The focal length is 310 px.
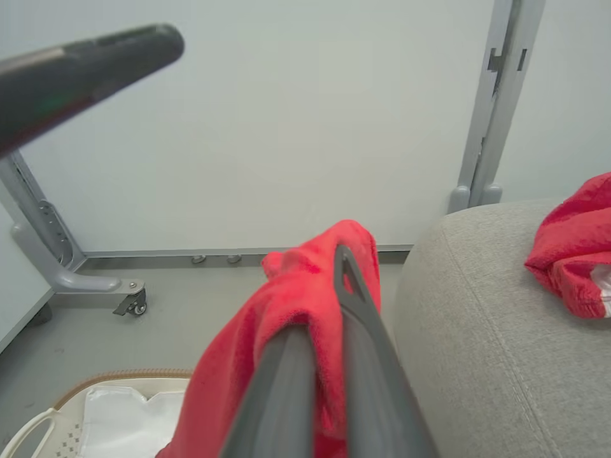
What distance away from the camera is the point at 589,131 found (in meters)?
0.572

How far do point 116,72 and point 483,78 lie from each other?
0.628 m

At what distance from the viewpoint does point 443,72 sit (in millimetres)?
541

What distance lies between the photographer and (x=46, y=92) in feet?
0.270

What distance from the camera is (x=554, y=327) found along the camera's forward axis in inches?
9.41

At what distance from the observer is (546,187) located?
0.647 metres

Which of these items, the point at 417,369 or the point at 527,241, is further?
the point at 417,369

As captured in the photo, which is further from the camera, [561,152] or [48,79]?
[561,152]

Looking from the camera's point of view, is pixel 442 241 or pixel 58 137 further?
pixel 58 137

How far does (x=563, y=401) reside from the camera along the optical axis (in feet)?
0.662

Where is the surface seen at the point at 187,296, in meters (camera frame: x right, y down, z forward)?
(-0.291, 0.167, 0.786)

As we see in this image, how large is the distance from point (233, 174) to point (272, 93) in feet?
0.629

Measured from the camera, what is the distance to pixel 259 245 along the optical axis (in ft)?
2.582

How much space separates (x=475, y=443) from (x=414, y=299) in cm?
17.3

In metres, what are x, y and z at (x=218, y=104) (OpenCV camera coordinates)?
(-0.164, -0.236, 0.599)

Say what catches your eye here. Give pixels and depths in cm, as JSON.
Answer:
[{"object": "fabric", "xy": [265, 334], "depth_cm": 7.4}, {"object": "basket", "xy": [70, 394], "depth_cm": 43.7}]

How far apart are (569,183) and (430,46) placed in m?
0.430

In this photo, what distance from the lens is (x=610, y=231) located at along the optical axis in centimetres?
21.3
